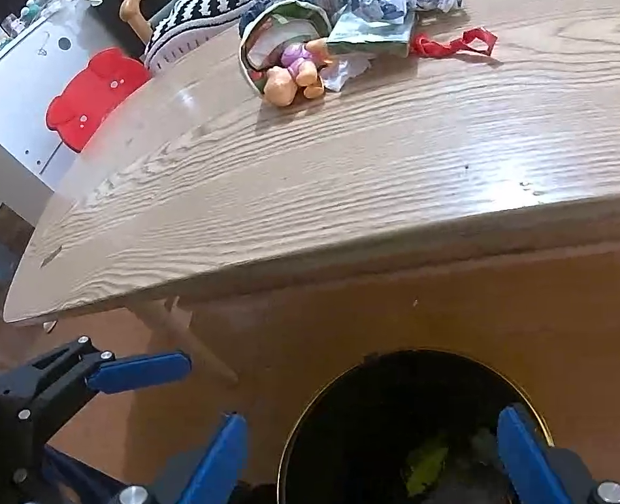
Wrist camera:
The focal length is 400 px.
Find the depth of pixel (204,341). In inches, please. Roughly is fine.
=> 34 inches.
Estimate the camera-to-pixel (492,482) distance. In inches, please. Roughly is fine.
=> 15 inches.
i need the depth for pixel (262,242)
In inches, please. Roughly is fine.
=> 9 inches.
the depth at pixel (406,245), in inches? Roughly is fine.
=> 7 inches.
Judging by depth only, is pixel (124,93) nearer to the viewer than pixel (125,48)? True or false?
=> True.
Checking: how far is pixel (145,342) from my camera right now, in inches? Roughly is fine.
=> 39 inches.
